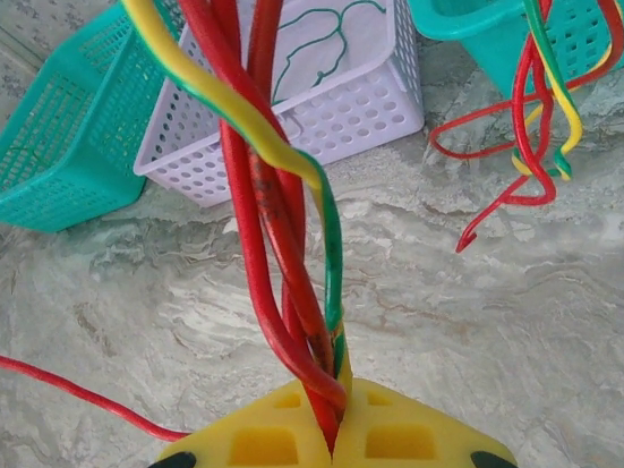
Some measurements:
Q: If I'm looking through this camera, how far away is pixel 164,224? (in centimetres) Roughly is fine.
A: About 48 cm.
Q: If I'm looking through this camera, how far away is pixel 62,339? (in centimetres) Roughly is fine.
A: About 48 cm.
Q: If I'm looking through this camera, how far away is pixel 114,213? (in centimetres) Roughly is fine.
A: About 56 cm.
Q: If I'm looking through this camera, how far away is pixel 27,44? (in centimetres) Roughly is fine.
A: About 83 cm.
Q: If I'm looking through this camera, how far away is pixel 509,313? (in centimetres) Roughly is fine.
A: About 24 cm.
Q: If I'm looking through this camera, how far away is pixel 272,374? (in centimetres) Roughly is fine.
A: About 31 cm.
